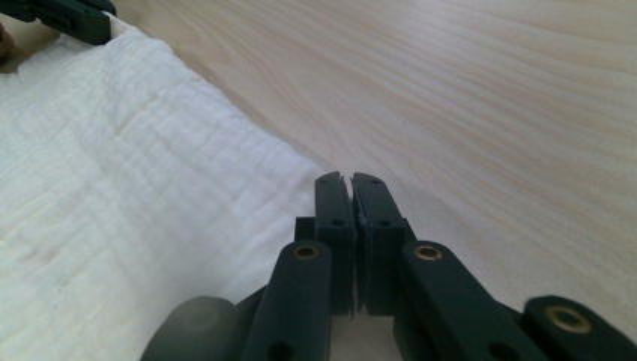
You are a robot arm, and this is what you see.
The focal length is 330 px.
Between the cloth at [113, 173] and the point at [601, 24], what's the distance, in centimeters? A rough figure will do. About 21 cm
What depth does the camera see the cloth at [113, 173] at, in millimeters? About 141 mm
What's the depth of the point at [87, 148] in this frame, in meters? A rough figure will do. About 0.16 m
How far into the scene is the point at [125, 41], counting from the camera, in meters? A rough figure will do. About 0.20 m
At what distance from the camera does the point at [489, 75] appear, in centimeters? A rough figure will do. About 13 cm
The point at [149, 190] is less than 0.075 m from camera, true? No
